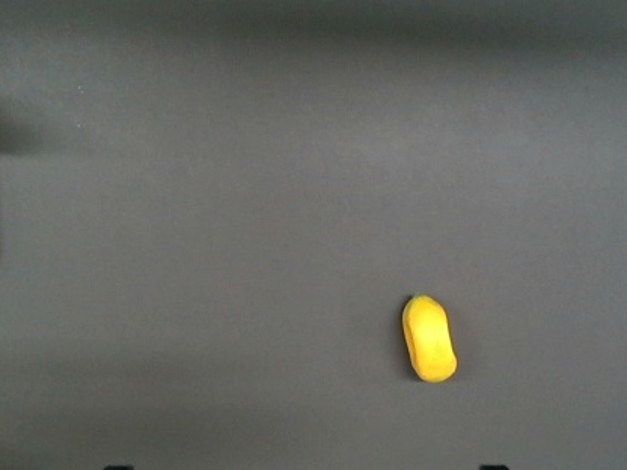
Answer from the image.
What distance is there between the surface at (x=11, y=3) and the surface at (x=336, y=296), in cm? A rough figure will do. 41 centimeters
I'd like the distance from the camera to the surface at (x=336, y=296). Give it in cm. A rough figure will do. 58 centimeters
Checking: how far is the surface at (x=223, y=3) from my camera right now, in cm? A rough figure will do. 57 centimeters
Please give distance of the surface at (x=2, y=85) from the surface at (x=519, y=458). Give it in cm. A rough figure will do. 64 centimeters
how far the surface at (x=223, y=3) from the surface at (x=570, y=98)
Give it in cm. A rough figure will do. 35 centimeters
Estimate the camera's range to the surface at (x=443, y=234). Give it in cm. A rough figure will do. 58 centimeters
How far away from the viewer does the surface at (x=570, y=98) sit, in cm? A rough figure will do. 57 centimeters
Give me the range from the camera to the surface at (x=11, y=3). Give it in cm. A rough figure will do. 57 centimeters
